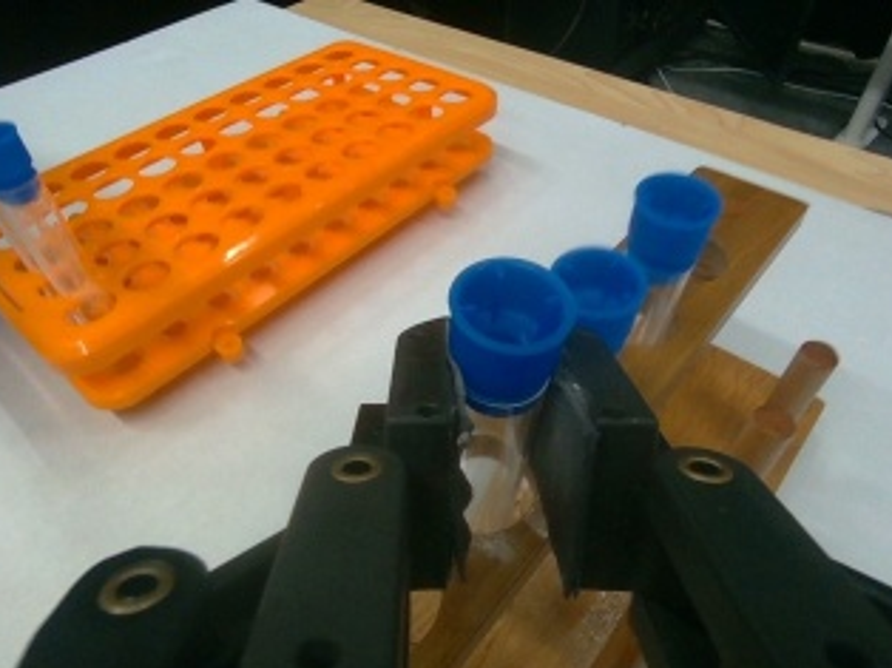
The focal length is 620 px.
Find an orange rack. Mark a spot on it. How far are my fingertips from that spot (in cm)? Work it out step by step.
Where the fingertips would meet: at (482, 376), depth ≈ 11.2 cm
Orange rack: at (223, 206), depth ≈ 26.9 cm
Ahead = object depth - fingertip depth = 26.9 - 11.2 = 15.7 cm
Right of the fingertips ≈ -10.1 cm
Down from the fingertips ≈ -6.5 cm
Distance = √(ahead² + right² + down²) = √(15.7² + (-10.1)² + (-6.5)²) = 19.8 cm
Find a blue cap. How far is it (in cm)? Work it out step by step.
Location: (512, 302)
Opposite edges: (512, 260), (512, 413)
Apparent size = 413 - 260 = 153 px
Actual size ≈ 1.9 cm
Distance = focal length · actual size / apparent size = 620 · 1.9 / 153 = 7.7 cm
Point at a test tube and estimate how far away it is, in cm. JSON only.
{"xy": [680, 203], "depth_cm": 12.1}
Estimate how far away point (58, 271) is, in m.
0.203
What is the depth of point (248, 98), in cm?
33.6
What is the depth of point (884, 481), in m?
0.211
